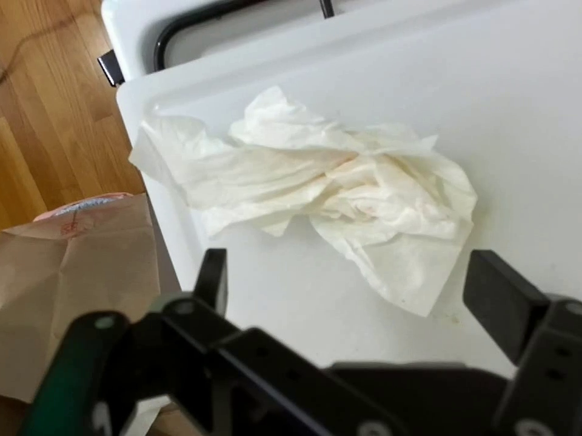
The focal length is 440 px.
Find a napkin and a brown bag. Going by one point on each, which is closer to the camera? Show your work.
Napkin: at (318, 176), depth ≈ 22.8 cm
Brown bag: at (70, 273), depth ≈ 51.2 cm
Comparison: 22.8 < 51.2
Closer to the camera: napkin
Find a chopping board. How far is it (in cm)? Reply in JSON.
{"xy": [536, 152], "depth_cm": 26.1}
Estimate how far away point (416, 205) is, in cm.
22.2
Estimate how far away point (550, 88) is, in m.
0.253
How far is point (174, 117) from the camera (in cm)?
22.9
